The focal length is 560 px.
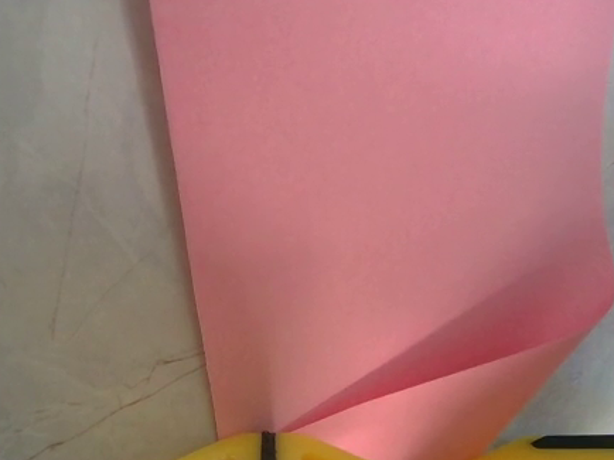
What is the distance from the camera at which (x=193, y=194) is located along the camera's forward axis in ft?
0.234

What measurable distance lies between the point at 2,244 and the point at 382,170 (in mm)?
56

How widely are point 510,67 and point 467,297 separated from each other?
44 millimetres

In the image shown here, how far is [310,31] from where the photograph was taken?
7.5cm

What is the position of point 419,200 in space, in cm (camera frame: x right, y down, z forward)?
(1.9, -0.5, 9.6)

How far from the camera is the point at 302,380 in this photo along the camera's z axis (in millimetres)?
92

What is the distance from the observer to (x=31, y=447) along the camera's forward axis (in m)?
0.068

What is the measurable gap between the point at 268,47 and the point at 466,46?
0.037 meters

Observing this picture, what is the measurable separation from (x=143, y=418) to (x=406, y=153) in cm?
5.7

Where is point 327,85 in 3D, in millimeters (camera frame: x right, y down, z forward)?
(3, -20, 79)

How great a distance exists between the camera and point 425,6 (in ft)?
0.279

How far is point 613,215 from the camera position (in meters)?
0.137

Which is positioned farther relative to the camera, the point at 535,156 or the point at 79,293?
the point at 535,156

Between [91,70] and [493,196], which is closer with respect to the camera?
[91,70]

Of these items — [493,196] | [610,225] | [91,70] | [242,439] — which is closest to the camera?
[91,70]

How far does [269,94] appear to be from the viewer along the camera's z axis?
0.074m

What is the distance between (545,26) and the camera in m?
0.102

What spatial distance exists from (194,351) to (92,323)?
0.053ft

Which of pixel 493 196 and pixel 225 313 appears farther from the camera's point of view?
pixel 493 196

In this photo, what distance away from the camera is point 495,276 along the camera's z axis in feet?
0.381

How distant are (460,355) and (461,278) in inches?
0.73

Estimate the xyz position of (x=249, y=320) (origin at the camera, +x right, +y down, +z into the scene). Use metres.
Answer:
(-0.009, 0.014, 0.082)

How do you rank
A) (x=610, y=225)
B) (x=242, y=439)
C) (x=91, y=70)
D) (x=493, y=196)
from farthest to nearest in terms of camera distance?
(x=610, y=225) > (x=493, y=196) > (x=242, y=439) > (x=91, y=70)
